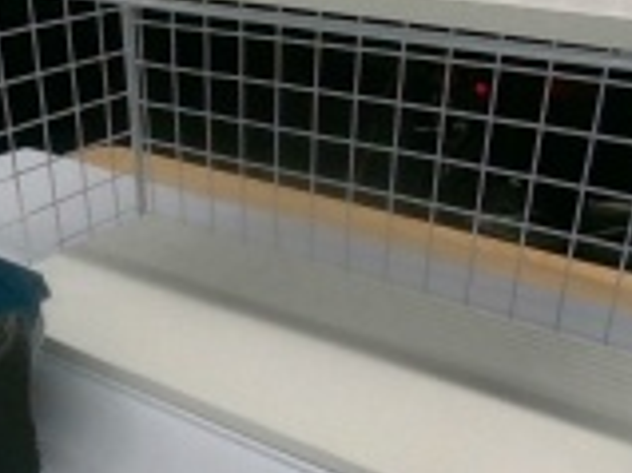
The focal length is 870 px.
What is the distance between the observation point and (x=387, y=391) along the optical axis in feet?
1.315

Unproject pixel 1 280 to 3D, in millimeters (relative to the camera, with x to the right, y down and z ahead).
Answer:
(-139, 20, 379)

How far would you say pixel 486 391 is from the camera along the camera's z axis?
40.3cm

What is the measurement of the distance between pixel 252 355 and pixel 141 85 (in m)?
0.227

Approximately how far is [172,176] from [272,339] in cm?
26.9

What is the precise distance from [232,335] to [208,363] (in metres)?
0.030

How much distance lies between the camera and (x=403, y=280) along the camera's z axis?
530 mm

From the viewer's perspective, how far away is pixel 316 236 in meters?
0.585

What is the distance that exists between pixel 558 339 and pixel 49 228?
1.148ft

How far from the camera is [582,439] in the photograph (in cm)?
37.0

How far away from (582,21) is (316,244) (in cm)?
33.6

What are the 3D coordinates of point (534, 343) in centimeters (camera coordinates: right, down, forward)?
(11.2, 5.6, 44.5)

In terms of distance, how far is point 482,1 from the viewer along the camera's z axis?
26.9cm

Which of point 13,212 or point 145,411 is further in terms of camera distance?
point 13,212

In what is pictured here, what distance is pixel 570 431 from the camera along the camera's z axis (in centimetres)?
37.6

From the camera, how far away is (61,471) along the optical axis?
363 millimetres

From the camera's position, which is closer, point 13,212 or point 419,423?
point 419,423

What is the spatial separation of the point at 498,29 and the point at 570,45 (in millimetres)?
23

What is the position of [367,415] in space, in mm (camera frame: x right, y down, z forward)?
(23, 81, 383)

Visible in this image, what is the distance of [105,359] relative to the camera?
42.3cm
